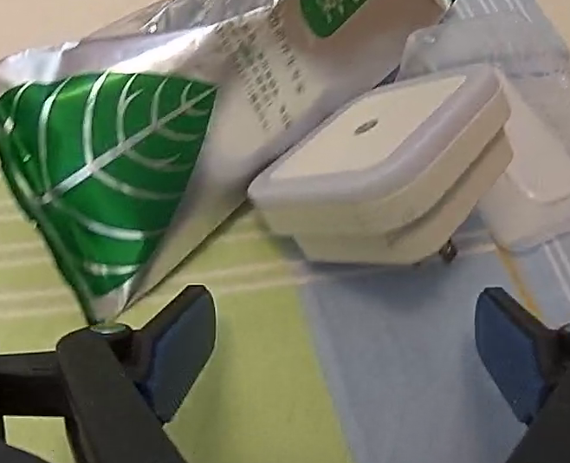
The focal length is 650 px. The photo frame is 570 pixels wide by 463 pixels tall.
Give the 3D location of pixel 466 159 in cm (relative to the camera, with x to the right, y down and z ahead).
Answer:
(4.6, -1.8, 16.0)

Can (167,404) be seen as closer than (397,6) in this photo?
Yes

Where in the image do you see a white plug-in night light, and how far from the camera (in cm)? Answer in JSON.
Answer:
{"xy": [385, 171], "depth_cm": 15.1}

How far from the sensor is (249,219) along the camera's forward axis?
8.03 inches

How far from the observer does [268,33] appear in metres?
0.184

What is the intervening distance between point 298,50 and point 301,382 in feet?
0.324

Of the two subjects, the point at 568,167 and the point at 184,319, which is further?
the point at 568,167

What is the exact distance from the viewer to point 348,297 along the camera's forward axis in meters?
0.192

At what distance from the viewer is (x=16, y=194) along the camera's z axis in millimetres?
165

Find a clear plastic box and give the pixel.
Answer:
(542, 128)

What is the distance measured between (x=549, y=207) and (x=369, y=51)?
0.277ft

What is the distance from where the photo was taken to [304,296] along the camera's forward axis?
0.192 m

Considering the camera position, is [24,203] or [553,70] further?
[553,70]

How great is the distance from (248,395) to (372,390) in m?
0.035

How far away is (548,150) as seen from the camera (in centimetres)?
22.9

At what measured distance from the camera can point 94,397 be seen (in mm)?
84

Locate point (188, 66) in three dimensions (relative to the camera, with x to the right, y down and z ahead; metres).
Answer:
(-0.028, -0.046, 0.177)

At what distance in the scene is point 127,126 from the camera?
175 millimetres

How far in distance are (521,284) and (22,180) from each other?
0.155 meters
